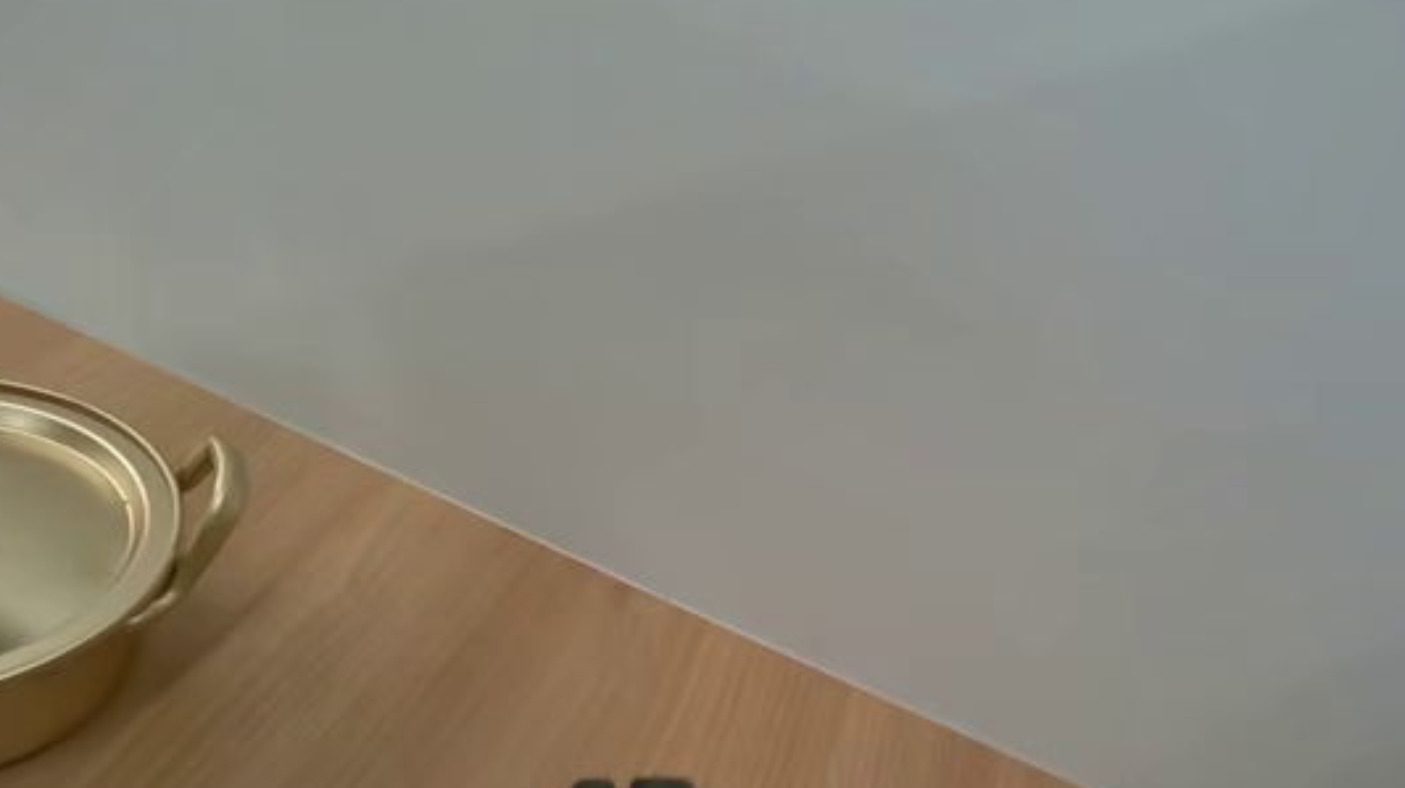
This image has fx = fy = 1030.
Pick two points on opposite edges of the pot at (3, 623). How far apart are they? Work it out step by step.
Physical size ~ 13.6 cm
Edge pixels: (68, 396), (68, 733)
Size in pixels = 733 - 396 = 337 px
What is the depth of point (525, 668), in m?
0.479
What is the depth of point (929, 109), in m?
0.367
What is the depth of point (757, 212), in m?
0.405
